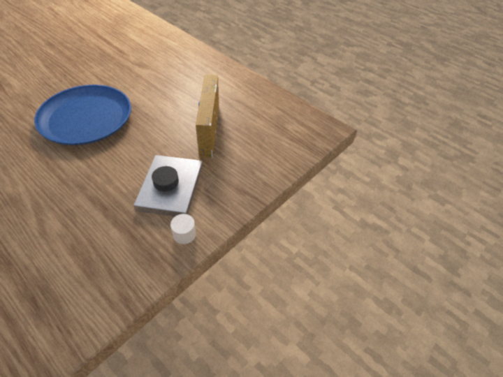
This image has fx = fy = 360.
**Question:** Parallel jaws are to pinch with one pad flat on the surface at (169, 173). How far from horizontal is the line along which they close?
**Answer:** ~90°

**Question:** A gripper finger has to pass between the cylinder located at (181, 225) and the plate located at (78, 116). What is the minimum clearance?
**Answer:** ~19.0 cm

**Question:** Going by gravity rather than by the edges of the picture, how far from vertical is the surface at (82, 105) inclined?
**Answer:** ~90°

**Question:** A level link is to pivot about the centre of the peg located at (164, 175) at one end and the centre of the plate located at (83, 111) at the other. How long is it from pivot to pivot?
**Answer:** ~20.0 cm

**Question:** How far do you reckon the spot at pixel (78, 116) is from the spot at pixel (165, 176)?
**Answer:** ~21.3 cm

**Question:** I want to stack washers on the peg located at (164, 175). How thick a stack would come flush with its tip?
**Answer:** ~1.3 cm

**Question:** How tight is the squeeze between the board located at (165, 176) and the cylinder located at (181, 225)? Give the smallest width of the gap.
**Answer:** ~1.0 cm

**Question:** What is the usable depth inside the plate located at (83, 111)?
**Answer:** ~1.2 cm

